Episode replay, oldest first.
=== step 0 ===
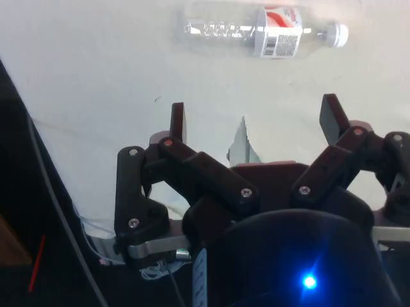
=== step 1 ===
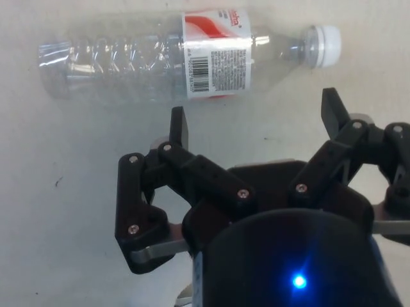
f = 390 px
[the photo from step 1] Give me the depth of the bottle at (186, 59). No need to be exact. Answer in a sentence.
The z-distance from the camera to the bottle at (186, 59) is 28 centimetres.
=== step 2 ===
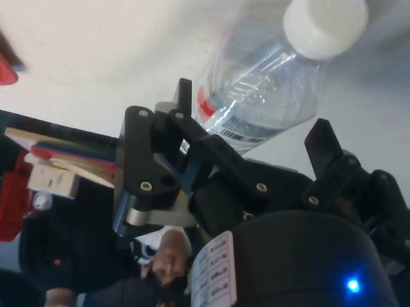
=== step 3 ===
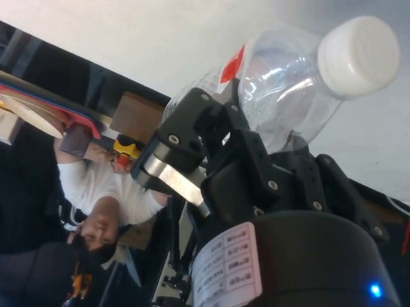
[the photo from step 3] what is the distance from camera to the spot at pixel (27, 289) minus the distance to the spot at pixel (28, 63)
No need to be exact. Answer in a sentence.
The additional distance from the camera to the spot at pixel (27, 289), beyond the spot at pixel (28, 63), is 255 centimetres.
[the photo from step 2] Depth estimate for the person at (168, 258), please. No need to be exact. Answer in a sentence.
Relative to the camera, the person at (168, 258) sits at a depth of 185 centimetres.
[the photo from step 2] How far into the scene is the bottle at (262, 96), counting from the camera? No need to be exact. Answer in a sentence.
As far as I can tell, the bottle at (262, 96) is 21 centimetres from the camera.
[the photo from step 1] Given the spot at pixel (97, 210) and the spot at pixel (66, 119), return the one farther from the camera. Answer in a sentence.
Between the spot at pixel (97, 210) and the spot at pixel (66, 119), the greater distance from the camera belongs to the spot at pixel (97, 210).
